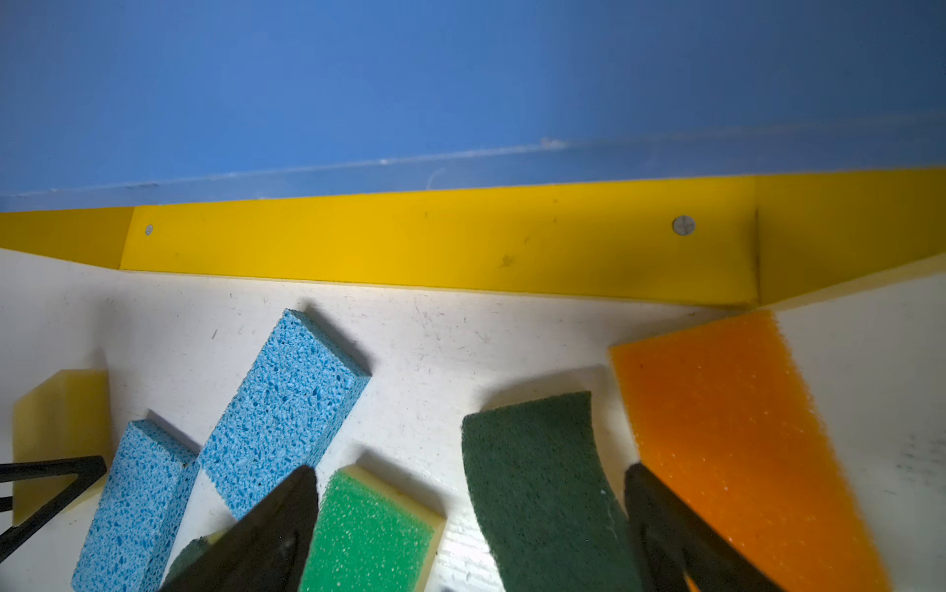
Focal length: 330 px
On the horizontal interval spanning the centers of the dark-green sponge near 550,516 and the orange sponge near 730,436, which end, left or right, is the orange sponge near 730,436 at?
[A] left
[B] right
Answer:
B
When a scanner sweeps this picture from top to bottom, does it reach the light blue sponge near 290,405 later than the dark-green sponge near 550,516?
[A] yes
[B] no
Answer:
B
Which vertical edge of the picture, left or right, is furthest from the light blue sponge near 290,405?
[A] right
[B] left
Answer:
A
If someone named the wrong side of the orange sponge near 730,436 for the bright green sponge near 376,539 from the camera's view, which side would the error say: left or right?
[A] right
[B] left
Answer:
A
